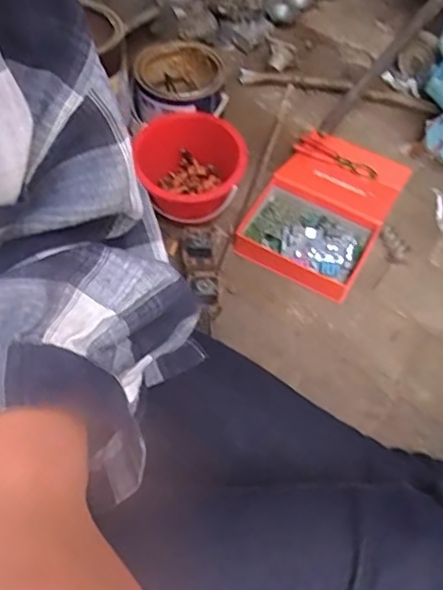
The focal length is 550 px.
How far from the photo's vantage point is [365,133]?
1.13 metres

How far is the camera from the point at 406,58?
3.941 feet

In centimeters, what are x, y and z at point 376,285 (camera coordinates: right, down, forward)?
(26.7, -1.5, 94.3)

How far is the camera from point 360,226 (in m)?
0.95

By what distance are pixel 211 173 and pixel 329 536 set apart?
0.68 metres

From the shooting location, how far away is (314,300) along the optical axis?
913 mm

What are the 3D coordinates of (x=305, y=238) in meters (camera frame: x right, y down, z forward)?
(0.143, -0.095, 0.941)

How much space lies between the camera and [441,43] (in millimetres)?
1077

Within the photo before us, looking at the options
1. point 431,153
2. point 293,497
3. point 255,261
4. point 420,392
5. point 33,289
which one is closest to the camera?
point 33,289

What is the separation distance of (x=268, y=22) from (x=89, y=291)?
3.612 ft

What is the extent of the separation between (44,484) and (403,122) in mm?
1078

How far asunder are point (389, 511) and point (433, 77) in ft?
2.80

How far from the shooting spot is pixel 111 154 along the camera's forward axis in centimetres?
30.0

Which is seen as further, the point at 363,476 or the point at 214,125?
the point at 214,125

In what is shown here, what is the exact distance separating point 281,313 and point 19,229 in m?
0.64

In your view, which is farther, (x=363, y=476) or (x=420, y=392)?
(x=420, y=392)

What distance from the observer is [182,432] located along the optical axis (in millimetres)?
479

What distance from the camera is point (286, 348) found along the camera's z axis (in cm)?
89.1

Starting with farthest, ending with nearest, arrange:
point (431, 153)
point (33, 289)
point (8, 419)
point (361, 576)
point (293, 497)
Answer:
1. point (431, 153)
2. point (293, 497)
3. point (361, 576)
4. point (33, 289)
5. point (8, 419)

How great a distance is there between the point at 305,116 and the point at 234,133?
0.27 meters

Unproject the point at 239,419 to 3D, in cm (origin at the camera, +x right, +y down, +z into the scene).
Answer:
(1.7, 11.6, 51.1)

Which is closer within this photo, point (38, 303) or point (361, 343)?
point (38, 303)

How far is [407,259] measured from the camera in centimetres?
96.3
